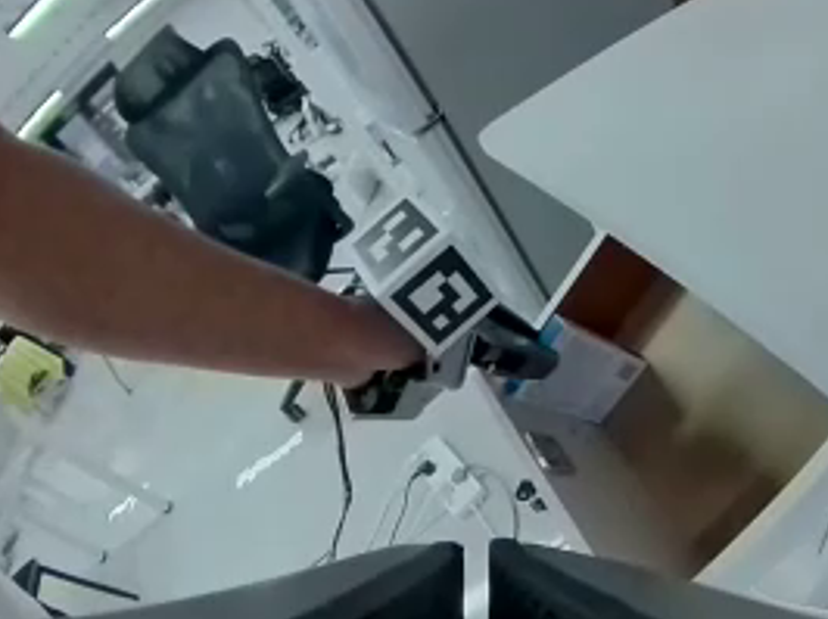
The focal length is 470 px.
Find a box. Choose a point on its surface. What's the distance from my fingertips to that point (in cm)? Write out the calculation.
Where the fingertips would meet: at (441, 528), depth ≈ 10.7 cm
Box: at (592, 381), depth ≈ 48.1 cm
Ahead = object depth − fingertip depth = 48.1 − 10.7 = 37.4 cm
Right of the fingertips ≈ 13.4 cm
Down from the fingertips ≈ 2.6 cm
Straight-line distance = √(ahead² + right² + down²) = √(37.4² + 13.4² + 2.6²) = 39.8 cm
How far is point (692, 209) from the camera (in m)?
0.246
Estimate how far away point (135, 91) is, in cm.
126.1
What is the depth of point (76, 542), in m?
1.777
